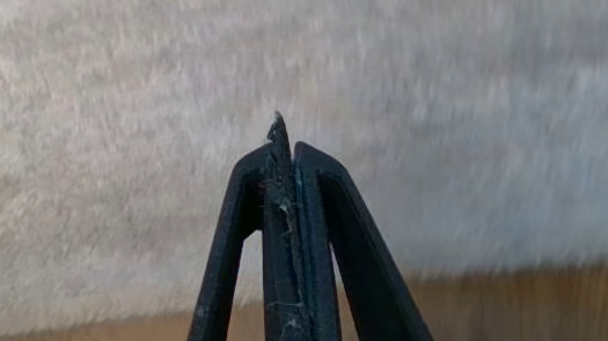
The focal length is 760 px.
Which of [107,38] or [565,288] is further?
[565,288]

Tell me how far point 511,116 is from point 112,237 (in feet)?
0.843

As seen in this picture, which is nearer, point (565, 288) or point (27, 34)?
point (27, 34)

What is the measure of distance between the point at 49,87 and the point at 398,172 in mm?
218

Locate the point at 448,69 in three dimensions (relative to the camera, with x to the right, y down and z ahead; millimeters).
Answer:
(83, -58, 450)

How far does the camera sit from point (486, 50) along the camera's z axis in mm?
447

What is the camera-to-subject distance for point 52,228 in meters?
0.465

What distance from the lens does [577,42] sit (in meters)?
0.450

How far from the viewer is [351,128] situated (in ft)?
1.505

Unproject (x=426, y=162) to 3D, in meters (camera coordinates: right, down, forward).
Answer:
(0.074, -0.004, 0.470)

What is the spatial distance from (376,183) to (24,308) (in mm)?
248

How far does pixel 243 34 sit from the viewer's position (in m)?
0.431

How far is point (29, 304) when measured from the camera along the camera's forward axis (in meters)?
0.485

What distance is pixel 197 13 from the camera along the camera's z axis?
424mm

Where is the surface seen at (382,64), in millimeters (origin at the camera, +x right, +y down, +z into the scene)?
(44, -61, 445)

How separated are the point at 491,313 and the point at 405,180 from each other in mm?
123

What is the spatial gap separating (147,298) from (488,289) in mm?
228

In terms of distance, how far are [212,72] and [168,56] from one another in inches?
1.07

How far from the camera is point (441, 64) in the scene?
448 millimetres

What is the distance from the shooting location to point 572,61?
45.4 centimetres
